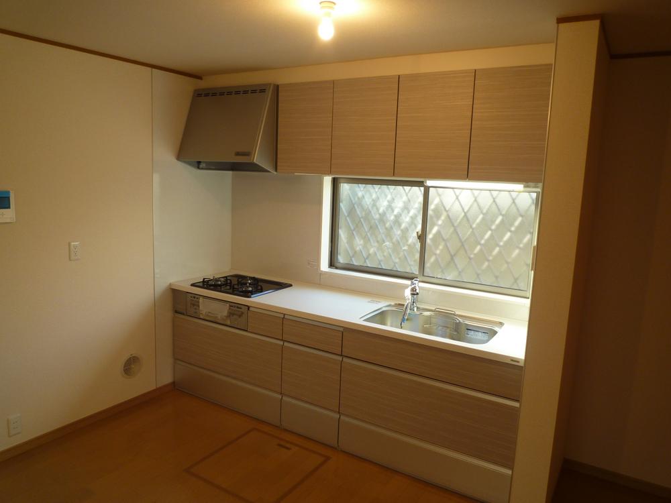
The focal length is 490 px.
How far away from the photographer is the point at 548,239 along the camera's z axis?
7.03 feet

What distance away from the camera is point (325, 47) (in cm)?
274

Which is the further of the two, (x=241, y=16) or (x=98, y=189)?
(x=98, y=189)

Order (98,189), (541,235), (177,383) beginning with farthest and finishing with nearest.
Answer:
(177,383) > (98,189) > (541,235)

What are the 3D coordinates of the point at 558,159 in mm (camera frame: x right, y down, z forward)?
(958, -393, 2092)

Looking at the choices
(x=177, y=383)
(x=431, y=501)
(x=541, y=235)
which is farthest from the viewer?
(x=177, y=383)

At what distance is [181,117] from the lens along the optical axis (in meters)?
3.58

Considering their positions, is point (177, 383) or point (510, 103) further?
point (177, 383)

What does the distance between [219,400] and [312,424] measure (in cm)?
81

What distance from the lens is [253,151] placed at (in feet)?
10.5

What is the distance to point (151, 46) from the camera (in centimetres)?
282

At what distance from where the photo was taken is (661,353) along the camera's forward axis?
8.61 feet

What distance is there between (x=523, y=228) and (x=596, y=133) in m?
0.77

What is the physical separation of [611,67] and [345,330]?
2035mm

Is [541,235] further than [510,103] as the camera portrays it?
No

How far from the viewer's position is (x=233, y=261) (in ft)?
13.5

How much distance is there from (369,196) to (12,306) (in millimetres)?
2326

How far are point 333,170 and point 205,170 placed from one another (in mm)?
1175

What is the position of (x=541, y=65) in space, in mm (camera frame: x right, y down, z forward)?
(1040, -938, 2455)

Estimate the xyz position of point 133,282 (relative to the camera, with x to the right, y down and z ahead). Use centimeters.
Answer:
(-140, 22, 337)

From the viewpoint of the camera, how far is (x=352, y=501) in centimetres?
253

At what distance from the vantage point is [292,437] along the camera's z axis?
3.11 metres

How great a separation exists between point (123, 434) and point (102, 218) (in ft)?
4.53
